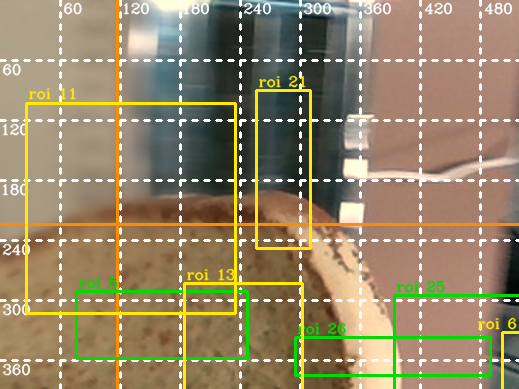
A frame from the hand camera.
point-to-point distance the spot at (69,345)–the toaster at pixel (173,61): 177 mm.
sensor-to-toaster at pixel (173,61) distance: 324 mm.
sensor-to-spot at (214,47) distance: 340 mm.
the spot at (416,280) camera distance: 804 mm.
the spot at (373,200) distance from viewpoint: 721 mm.
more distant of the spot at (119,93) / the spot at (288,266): The spot at (119,93).
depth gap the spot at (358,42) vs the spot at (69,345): 229 mm.
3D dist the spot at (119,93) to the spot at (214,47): 48 mm.
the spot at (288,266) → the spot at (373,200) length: 582 mm.
